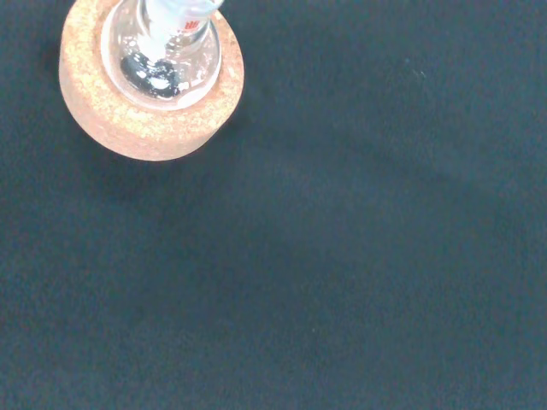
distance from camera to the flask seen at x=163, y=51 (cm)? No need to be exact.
21
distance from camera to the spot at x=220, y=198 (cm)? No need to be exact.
26
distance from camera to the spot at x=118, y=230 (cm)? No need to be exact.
23
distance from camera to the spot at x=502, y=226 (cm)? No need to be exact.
33
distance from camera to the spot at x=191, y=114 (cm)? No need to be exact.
23
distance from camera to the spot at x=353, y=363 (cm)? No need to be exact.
27
